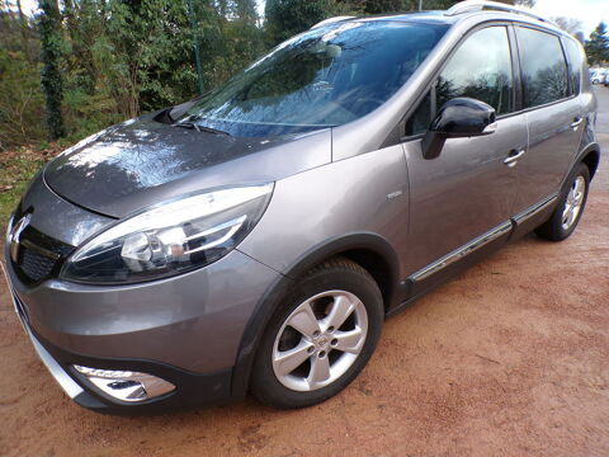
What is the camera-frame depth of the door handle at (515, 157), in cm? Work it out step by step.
Opposite edges: (523, 149), (506, 165)
Actual size parallel to the image plane ≈ 12.4 cm
Size in pixels = sqrt((523 - 506)^2 + (165 - 149)^2) = 23 px
Focal length ≈ 420 px
Depth = focal length * actual size / size in pixels = 420 * 12.4 / 23 = 226.4 cm
